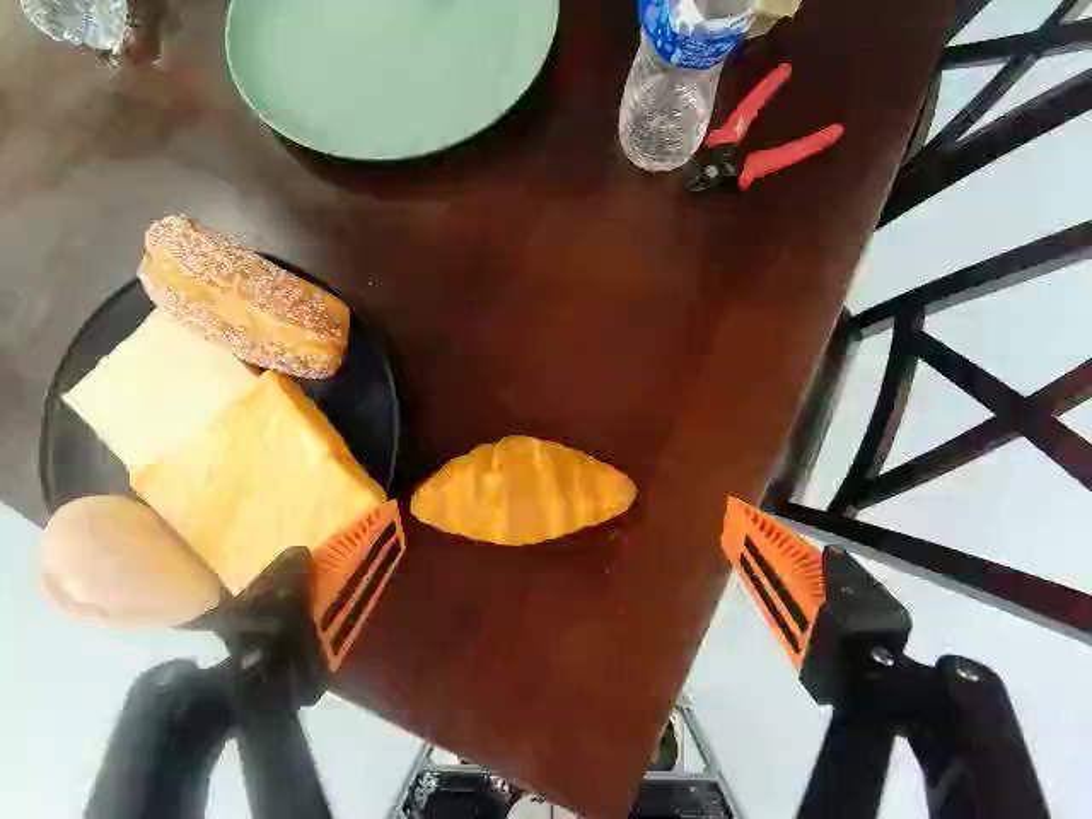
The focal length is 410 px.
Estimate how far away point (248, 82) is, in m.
0.292
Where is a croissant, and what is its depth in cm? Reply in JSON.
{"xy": [526, 492], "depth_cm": 24.3}
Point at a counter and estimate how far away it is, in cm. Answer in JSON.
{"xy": [562, 309], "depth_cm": 29.5}
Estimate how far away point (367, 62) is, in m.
0.308
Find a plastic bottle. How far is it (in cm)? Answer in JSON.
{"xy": [667, 113], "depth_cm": 25.1}
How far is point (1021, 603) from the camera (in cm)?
30.3
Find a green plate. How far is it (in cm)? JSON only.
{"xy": [394, 69], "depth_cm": 30.7}
